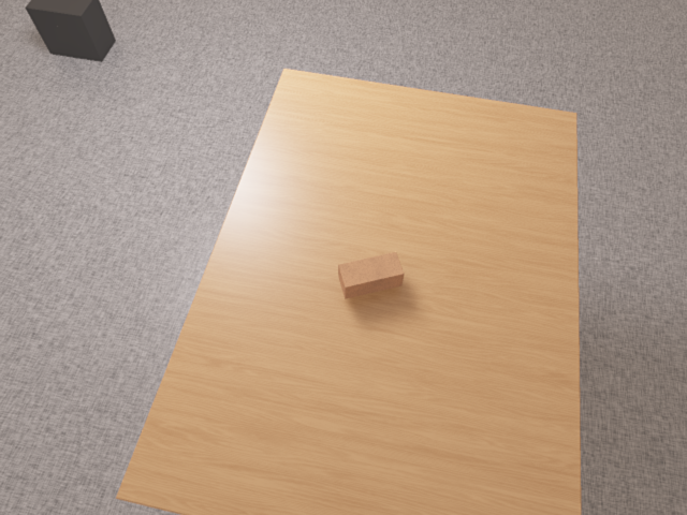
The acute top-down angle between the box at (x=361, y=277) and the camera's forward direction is 75°.
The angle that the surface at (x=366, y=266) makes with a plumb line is 90°.
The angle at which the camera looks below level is 60°.
